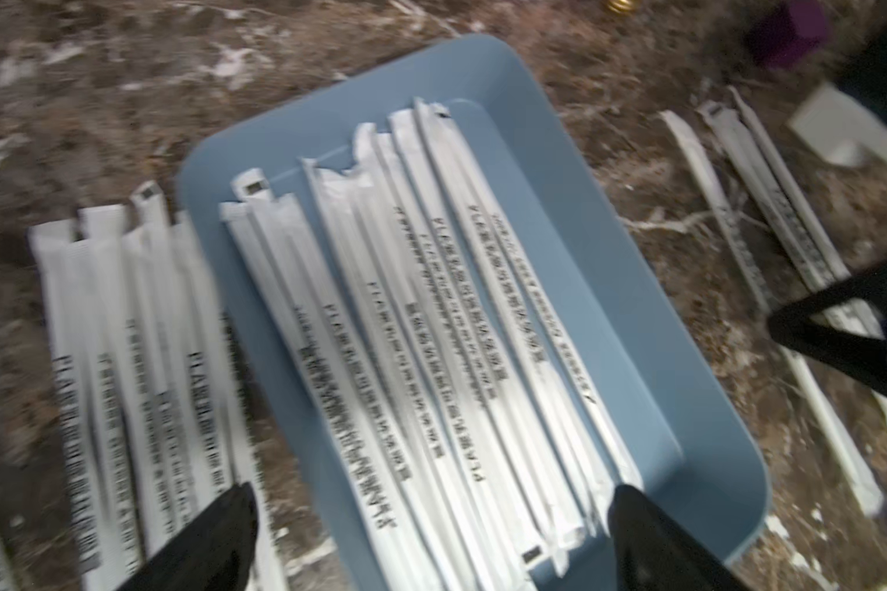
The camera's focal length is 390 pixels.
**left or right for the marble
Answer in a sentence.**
It's left for the marble.

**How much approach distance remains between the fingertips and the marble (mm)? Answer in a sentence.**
The marble is 189 millimetres ahead.

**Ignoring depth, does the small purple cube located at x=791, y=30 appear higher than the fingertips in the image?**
Yes.

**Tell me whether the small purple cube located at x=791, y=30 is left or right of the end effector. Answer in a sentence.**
It's right for the small purple cube located at x=791, y=30.

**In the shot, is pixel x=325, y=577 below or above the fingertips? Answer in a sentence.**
In the shot, pixel x=325, y=577 is below the fingertips.

